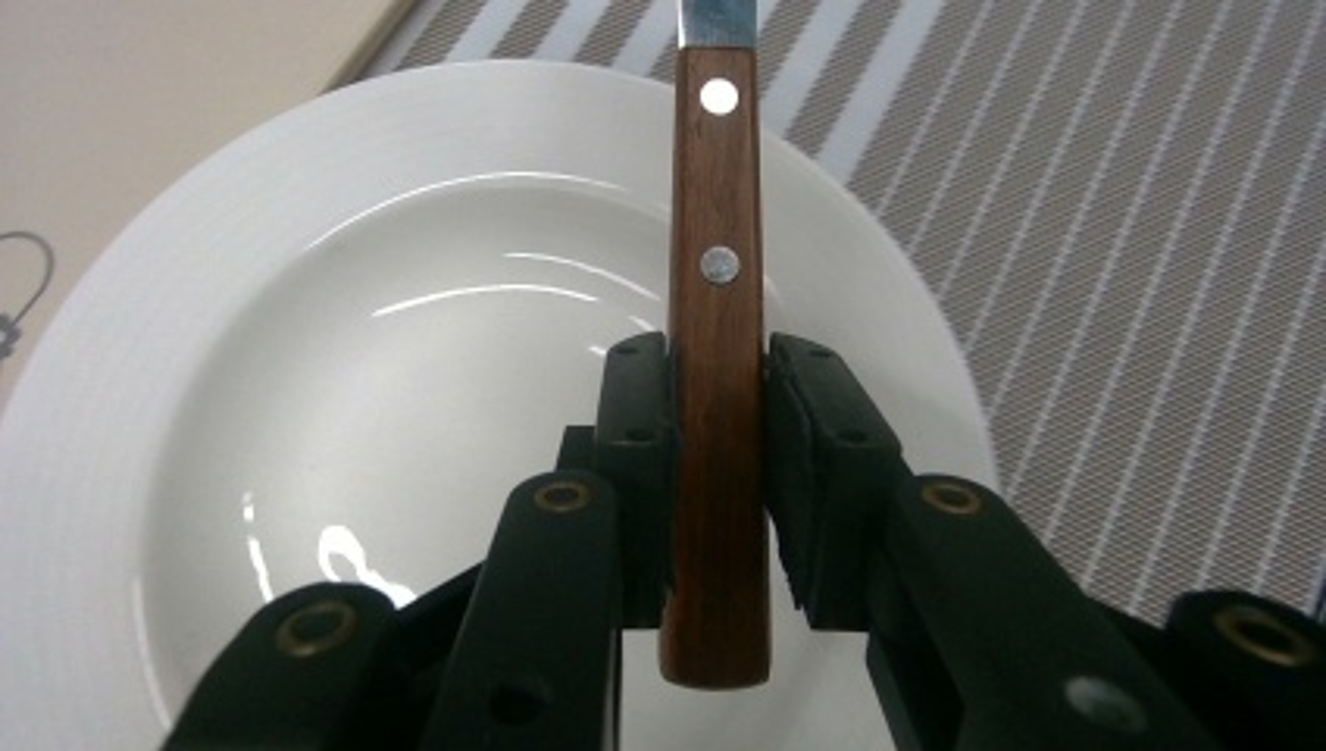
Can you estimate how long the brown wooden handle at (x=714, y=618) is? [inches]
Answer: 3.6
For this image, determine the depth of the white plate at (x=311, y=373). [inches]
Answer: 6.6
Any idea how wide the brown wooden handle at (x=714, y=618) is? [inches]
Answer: 0.5
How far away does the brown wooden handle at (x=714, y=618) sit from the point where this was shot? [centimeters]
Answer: 8.9
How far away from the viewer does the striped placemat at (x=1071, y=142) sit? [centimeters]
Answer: 19.8
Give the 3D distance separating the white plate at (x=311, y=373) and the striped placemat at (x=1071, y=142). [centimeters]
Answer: 22.0
